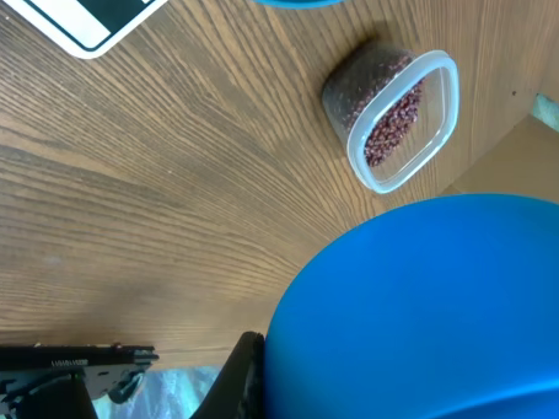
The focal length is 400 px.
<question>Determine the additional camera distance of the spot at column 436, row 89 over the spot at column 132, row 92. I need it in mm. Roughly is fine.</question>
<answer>118 millimetres</answer>
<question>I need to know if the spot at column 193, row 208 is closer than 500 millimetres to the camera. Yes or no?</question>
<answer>Yes</answer>
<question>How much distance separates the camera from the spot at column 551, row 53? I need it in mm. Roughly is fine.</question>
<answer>656 millimetres</answer>
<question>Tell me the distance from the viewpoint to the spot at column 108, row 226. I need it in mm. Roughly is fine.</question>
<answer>335 millimetres</answer>
